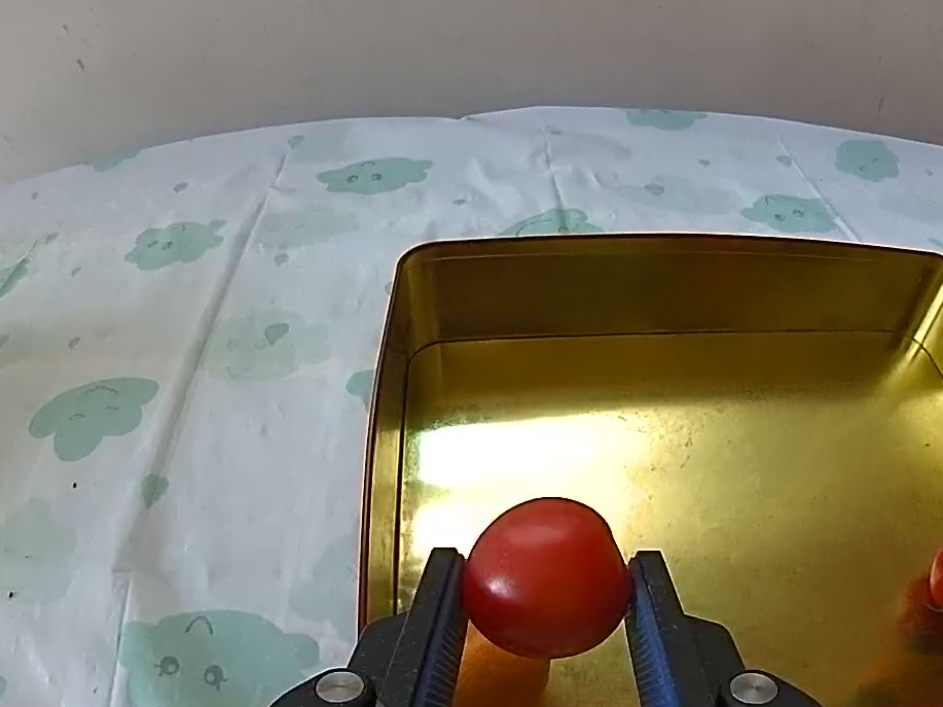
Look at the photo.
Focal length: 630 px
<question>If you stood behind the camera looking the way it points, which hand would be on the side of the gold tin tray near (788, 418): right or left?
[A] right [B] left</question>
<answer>A</answer>
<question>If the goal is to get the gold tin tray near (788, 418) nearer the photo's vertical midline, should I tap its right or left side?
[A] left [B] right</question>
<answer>B</answer>
